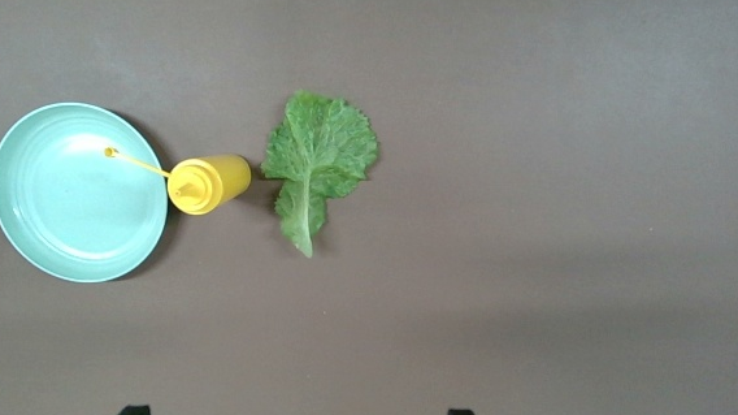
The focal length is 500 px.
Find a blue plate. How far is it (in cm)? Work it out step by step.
Position in the image: (81, 212)
Edges: (79, 103), (79, 281)
Size in the image = 281 - 103 = 178 px
True size ≈ 19.8 cm
Depth = focal length * true size / size in the image = 500 * 19.8 / 178 = 55.6 cm
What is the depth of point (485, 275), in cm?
57.6
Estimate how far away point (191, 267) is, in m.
0.588
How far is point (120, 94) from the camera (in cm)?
55.3
